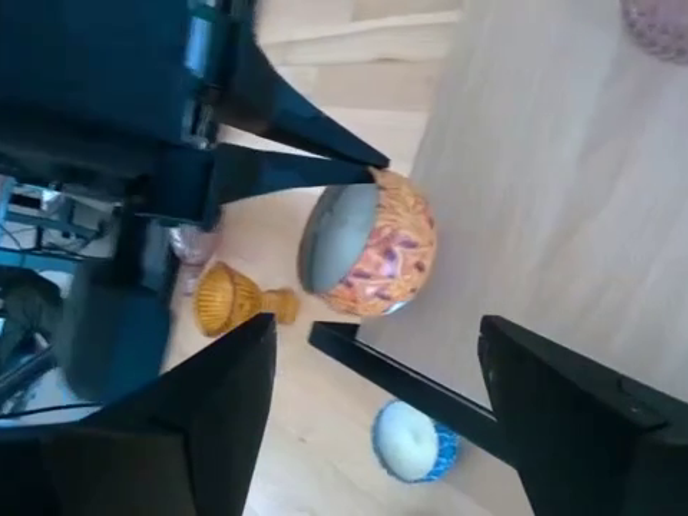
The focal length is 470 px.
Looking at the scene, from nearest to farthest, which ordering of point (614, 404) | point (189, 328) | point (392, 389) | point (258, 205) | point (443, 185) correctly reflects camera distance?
point (614, 404)
point (392, 389)
point (443, 185)
point (258, 205)
point (189, 328)

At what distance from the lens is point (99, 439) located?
39 mm

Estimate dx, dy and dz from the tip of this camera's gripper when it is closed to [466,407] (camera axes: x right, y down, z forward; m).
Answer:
(0.034, 0.035, 0.056)

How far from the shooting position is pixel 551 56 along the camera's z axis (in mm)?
199

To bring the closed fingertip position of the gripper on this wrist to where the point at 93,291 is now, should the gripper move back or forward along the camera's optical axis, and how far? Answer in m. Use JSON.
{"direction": "forward", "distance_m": 0.033}

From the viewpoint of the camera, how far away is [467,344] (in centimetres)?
20.4

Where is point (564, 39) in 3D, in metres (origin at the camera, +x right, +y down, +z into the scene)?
(0.093, -0.093, 0.197)

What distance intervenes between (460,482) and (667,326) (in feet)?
0.773

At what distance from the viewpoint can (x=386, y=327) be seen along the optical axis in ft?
0.760

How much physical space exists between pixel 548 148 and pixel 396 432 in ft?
0.795

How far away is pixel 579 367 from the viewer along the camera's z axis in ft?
0.254

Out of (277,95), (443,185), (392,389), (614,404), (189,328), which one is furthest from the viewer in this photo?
(189,328)

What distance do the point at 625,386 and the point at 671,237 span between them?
4.68 inches

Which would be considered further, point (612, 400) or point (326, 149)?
point (326, 149)

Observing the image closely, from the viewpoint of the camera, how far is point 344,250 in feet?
0.659

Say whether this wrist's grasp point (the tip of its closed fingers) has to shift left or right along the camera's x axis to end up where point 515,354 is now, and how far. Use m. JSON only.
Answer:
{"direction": "right", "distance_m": 0.023}

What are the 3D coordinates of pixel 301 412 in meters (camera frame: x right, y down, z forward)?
(-0.041, 0.150, 0.455)

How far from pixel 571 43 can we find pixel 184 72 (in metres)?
0.168

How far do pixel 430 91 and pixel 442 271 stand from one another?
0.829 ft

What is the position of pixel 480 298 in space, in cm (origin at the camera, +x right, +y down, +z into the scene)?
(5.9, 1.8, 20.3)

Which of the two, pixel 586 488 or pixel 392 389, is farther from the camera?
pixel 392 389

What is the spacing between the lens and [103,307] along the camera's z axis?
14.1 centimetres

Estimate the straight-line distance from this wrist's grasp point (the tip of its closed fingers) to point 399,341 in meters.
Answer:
0.120

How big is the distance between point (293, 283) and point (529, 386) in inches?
16.33

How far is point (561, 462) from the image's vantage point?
0.246 feet

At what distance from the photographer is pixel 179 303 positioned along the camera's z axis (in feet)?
2.050

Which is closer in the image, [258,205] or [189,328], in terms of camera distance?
[258,205]
